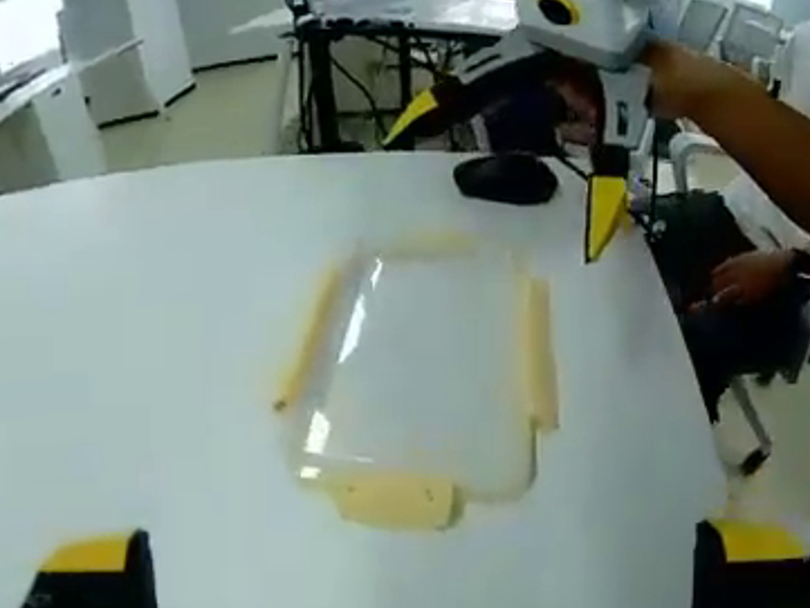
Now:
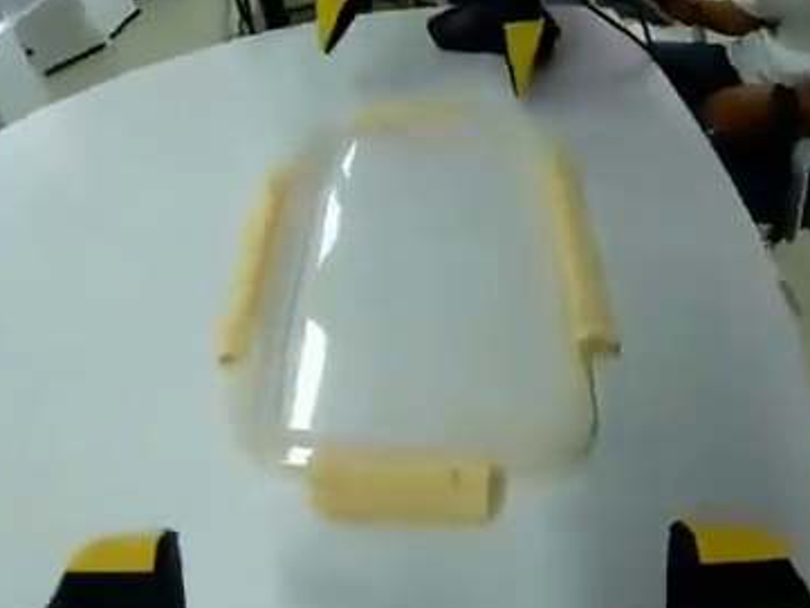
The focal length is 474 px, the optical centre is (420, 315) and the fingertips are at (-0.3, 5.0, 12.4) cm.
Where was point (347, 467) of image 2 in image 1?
[349, 482]
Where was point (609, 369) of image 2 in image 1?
[549, 437]
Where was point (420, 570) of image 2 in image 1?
[396, 556]
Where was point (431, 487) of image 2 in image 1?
[410, 500]
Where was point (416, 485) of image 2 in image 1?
[398, 498]
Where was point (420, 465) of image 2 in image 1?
[402, 484]
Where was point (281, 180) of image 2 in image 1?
[330, 280]
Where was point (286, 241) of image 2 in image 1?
[331, 325]
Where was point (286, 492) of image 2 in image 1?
[306, 498]
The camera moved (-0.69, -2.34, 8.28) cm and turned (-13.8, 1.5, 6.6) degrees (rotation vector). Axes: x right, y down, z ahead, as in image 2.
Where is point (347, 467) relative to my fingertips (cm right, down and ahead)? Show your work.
Match in image 1: (349, 482)
Lens distortion: small
Without the rotation = (349, 482) rotated by (13.8, -1.5, -6.6) degrees = (353, 369)
Disparity in y = 369 - 467 = -98 px
Pixels from centre = 369 - 315 = 54 px
Depth = (focal length · move down - pixels from centre · move ahead) / disparity = (474 · (-2.34) - 54 · 8.28) / (-98) = (-1109.16 - 447.12) / (-98) = -1556.28 / (-98) = 15.9 cm
Right of the camera ≈ -2.6 cm
Down from the camera ≈ 5.4 cm
From the fingertips = (right, down, depth) - fingertips = (-2.6, 5.4, 15.9) - (-0.3, 5.0, 12.4) = (-2.3, 0.4, 3.5) cm
Between the fingers? no
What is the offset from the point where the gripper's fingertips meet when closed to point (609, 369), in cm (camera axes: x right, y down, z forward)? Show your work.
Match in image 1: (549, 437)
Lens distortion: small
Without the rotation = (549, 437) rotated by (13.8, -1.5, -6.6) degrees = (539, 306)
Disparity in x = 539 - 609 = -70 px
Pixels from centre = 539 - 420 = 119 px
Depth = (focal length · move right - pixels from centre · move ahead) / disparity = (474 · (-0.69) - 119 · 8.28) / (-70) = (-327.06 - 985.32) / (-70) = -1312.38 / (-70) = 18.7 cm
Right of the camera ≈ 7.9 cm
Down from the camera ≈ 2.3 cm
From the fingertips = (right, down, depth) - fingertips = (7.9, 2.3, 18.7) - (-0.3, 5.0, 12.4) = (8.2, -2.7, 6.3) cm
Between the fingers? no
